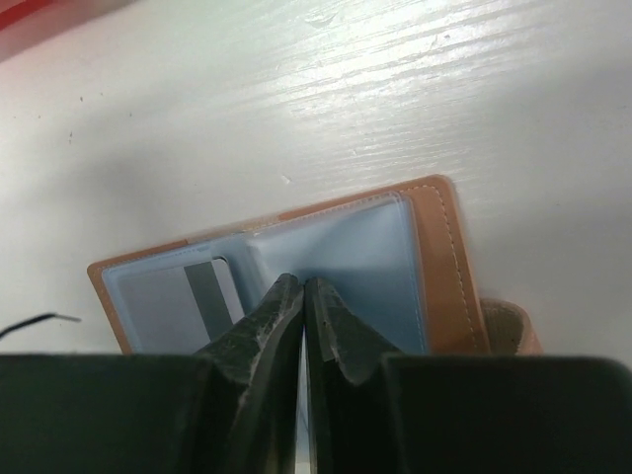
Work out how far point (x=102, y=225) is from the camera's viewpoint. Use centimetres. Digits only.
18.9

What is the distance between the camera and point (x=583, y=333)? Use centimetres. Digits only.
12.6

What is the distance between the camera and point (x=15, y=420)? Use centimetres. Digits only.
3.0

